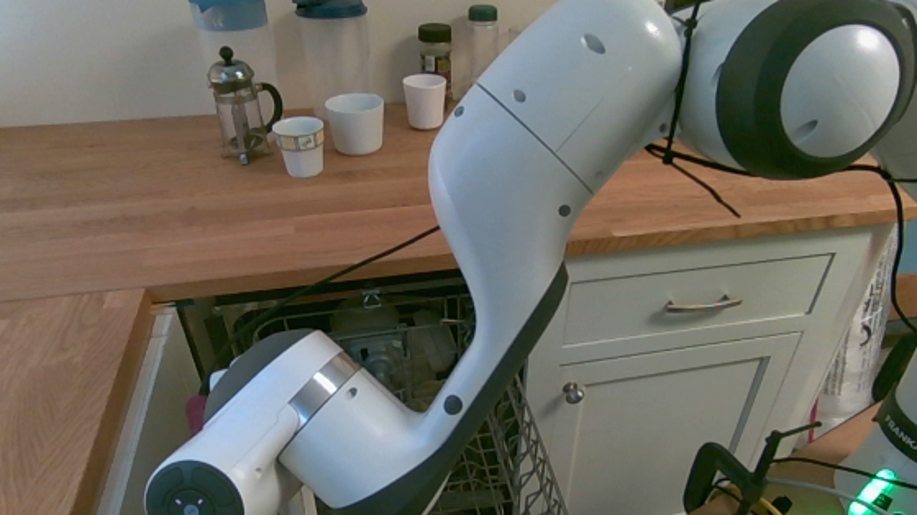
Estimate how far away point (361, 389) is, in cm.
47.3
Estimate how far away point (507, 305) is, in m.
0.40
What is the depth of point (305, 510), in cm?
63.7
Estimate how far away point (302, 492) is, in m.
0.64
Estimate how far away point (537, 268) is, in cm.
39.4
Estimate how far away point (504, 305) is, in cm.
40.3
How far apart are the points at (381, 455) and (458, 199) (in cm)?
19.3
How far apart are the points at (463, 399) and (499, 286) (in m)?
0.09
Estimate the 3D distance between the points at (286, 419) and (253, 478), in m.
0.04
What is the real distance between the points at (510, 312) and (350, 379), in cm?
14.0
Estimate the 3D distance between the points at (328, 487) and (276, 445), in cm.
5.1
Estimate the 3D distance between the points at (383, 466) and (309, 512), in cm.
23.5
